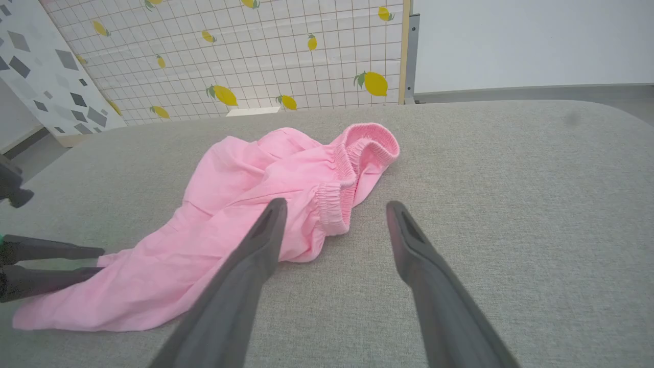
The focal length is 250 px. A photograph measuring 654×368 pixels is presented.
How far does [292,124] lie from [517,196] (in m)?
0.308

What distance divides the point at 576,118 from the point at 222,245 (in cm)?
47.2

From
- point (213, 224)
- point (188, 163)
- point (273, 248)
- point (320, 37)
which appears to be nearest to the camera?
point (273, 248)

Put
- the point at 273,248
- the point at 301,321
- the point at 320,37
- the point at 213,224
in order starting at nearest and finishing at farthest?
the point at 273,248
the point at 301,321
the point at 213,224
the point at 320,37

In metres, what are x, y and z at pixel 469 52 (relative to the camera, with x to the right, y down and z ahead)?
(0.517, -0.467, 0.883)

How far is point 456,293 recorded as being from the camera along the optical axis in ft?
0.217

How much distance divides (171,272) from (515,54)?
1.164 metres

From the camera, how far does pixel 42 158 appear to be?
4.153 ft

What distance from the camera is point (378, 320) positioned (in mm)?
188

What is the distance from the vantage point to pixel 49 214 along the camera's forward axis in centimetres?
32.9

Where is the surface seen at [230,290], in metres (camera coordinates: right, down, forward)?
(-0.025, 0.028, 0.066)

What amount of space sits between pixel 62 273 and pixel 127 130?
39.9cm

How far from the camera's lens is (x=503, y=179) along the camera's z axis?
0.264 metres

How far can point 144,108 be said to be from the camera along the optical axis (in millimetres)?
1054

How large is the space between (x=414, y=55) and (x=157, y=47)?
91.0 cm

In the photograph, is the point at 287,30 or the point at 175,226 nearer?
the point at 175,226

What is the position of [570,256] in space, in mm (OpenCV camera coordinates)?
(201, 60, 198)

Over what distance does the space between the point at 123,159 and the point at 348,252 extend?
407 mm

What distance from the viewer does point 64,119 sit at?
1.161m

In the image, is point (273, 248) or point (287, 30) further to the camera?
point (287, 30)

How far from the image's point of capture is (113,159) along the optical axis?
41.2 cm

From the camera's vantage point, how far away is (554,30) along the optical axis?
79.6cm

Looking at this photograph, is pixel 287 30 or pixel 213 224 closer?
pixel 213 224
